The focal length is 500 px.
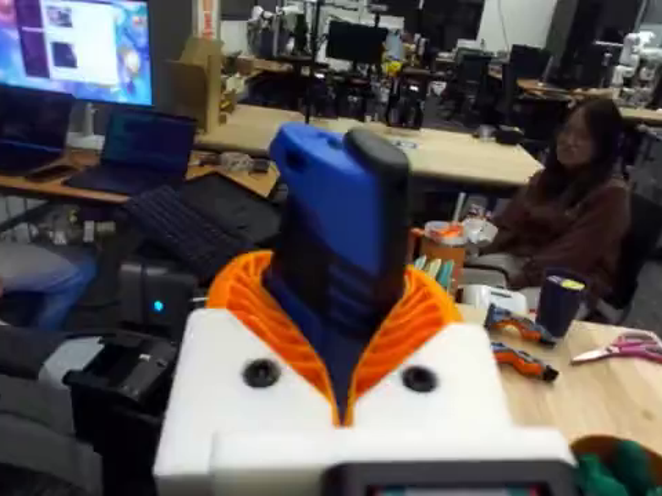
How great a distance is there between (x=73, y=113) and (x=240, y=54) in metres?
2.841

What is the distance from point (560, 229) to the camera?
1.661 m

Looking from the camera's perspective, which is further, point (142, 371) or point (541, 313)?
point (541, 313)

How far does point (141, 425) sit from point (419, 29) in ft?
18.059

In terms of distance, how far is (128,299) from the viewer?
1.554 m

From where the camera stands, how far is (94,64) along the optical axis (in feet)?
6.660

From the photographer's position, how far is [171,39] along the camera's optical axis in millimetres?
2107

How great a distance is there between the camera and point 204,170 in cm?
195.0

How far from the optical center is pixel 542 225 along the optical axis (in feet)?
5.622

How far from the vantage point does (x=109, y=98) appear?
207.5 centimetres

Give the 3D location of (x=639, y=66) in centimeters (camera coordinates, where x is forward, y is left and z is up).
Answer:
(437.3, -269.4, 158.8)

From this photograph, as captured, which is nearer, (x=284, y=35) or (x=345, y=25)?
(x=345, y=25)

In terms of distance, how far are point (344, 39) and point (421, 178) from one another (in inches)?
104.06

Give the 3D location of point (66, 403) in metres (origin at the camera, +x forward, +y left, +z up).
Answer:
(0.375, 0.196, -0.115)

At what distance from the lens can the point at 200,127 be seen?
2.346 metres

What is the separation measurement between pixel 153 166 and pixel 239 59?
9.584 ft

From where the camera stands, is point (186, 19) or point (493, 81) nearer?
point (186, 19)

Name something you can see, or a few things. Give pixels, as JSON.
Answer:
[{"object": "blue screwdriver", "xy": [333, 228]}]
